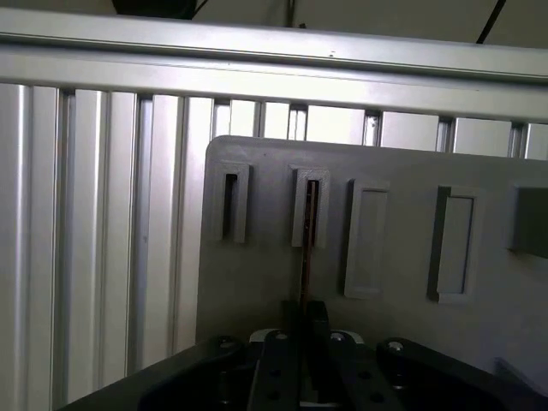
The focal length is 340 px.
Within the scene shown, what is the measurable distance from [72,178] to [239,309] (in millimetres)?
111

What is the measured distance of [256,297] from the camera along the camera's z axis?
0.567ft

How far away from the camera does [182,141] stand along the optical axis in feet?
0.575

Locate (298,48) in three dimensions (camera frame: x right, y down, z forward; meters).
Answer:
(0.012, -0.082, 0.172)

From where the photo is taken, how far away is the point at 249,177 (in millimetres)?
166

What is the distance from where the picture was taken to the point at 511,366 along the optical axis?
0.175 metres

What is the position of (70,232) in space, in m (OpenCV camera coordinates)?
(-0.108, 0.012, 0.178)

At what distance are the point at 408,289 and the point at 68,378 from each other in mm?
189

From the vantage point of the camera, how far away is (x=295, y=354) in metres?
0.106

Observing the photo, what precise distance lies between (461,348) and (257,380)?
140 millimetres

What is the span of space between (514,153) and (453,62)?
5.9 cm

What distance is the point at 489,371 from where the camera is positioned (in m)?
0.179

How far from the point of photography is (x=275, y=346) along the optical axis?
111 millimetres

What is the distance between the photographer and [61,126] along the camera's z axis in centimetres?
17.5

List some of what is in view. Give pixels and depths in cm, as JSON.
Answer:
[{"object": "grey holder", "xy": [258, 283], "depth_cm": 17.2}]
